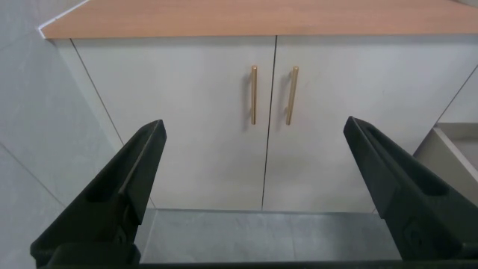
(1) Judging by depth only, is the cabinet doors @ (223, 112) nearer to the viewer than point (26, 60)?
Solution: No
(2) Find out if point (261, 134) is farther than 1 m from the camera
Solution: No
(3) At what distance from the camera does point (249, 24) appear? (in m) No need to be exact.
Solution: About 0.39 m
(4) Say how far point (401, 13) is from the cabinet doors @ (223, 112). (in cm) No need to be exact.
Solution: About 36 cm
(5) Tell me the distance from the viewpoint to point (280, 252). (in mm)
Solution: About 826 mm
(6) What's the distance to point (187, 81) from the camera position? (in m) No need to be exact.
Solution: About 0.47 m
